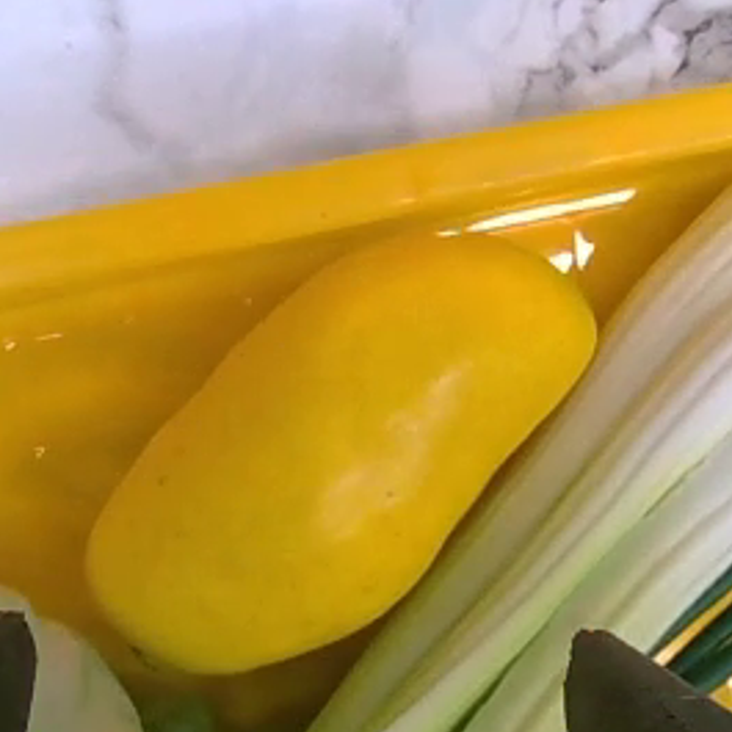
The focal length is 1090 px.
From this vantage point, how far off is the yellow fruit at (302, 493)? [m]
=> 0.211 m.
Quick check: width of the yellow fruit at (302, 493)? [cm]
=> 5.7 cm.
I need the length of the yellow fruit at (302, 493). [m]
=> 0.114 m.
